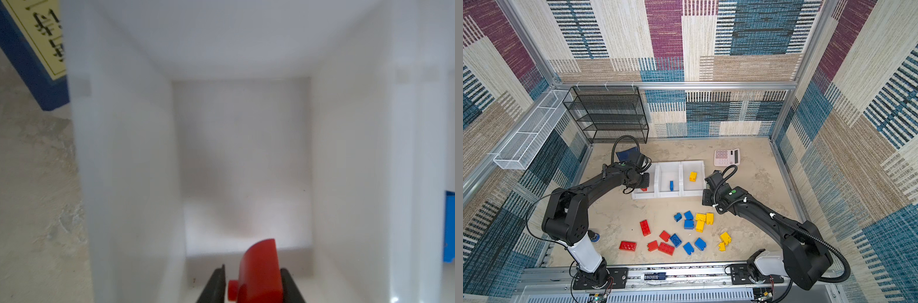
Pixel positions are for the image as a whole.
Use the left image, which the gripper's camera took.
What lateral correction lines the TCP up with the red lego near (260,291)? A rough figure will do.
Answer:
Right 3 mm
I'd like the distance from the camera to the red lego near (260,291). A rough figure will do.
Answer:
71 mm
